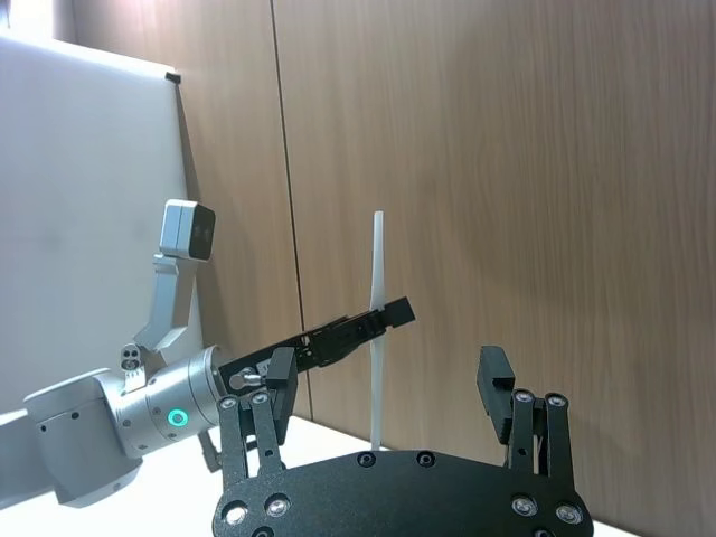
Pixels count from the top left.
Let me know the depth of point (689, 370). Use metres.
0.324 metres.

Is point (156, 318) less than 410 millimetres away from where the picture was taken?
Yes.

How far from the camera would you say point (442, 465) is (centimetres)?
11.0 centimetres.

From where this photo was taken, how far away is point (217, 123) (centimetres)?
73.8 centimetres.

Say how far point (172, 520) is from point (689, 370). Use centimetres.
51.2 centimetres.

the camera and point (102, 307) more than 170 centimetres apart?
No.

